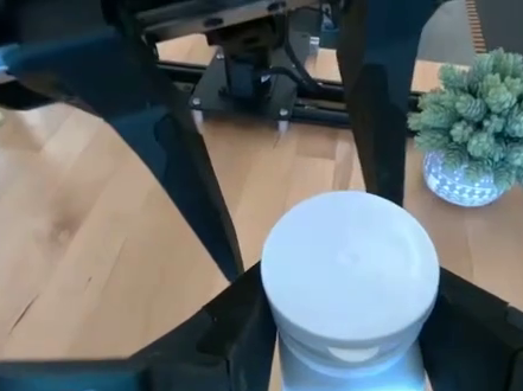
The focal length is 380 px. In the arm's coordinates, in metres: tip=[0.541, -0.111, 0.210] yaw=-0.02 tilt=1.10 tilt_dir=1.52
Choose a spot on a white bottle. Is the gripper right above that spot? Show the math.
White bottle: at (350, 309)
Going straight down, the gripper lands at: (345, 279)
Gap right in the picture ≈ -0.004 m
Gap up in the picture ≈ -0.022 m
Picture right, in the arm's axes = (cos(yaw), sin(yaw)) = (cos(-0.02), sin(-0.02)) = (1.000, -0.020)
Picture up, in the arm's axes = (-sin(yaw), cos(yaw)) = (0.020, 1.000)
Move = gap right × picture right + gap up × picture up = -0.004 × (1.000, -0.020) + (-0.022) × (0.020, 1.000) = (-0.004, -0.022) m
Target = tip + move = (0.541, -0.111) + (-0.004, -0.022) = (0.537, -0.133) m
Distance to move = √((-0.004)² + (-0.022)²) = 0.022 m
Lined up (within 0.02 m)? 0.022 ≥ 0.02, so no
